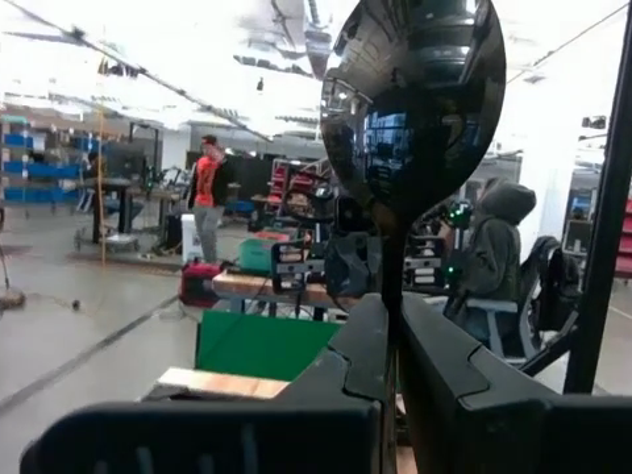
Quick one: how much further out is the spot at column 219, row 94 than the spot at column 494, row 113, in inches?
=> 201.9
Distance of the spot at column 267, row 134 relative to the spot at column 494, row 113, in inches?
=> 212.1
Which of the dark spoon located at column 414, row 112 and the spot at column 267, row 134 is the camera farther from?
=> spot at column 267, row 134
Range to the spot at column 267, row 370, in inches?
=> 68.8
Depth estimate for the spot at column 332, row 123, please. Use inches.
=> 4.0
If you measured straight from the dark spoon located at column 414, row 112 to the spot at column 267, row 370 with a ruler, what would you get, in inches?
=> 69.4
